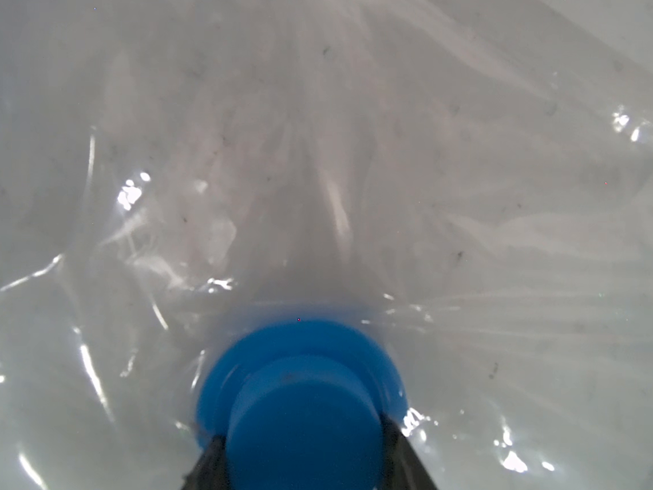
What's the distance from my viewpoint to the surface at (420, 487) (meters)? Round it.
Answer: 0.08 meters
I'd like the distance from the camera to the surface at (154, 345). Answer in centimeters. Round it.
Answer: 10 centimeters
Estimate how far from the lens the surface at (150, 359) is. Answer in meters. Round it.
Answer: 0.10 meters
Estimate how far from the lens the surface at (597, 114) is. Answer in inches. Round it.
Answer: 4 inches
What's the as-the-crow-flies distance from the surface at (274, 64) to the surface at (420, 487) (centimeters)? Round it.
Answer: 9 centimeters
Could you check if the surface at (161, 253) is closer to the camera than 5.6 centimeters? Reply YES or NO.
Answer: NO
